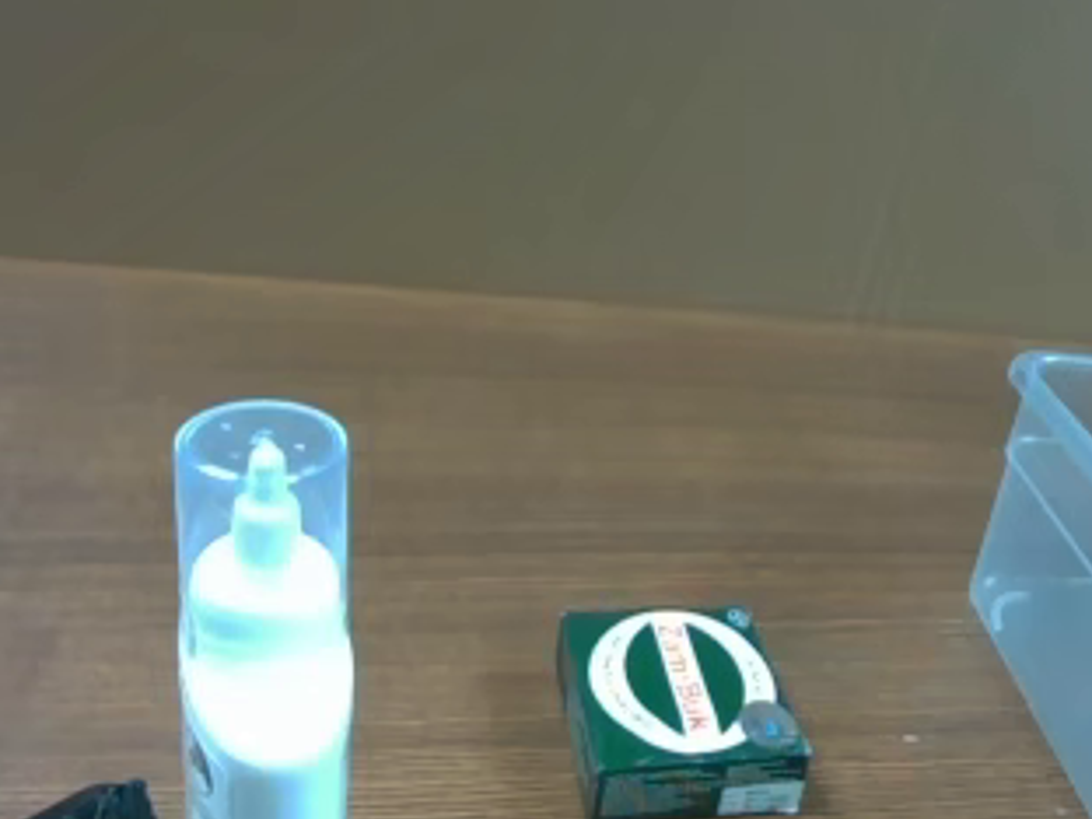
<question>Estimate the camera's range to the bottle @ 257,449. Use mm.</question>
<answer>207</answer>
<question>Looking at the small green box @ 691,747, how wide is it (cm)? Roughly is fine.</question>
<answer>6</answer>
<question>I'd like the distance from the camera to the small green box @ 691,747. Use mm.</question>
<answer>316</answer>
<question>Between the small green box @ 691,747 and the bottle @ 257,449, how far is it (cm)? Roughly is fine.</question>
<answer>16</answer>
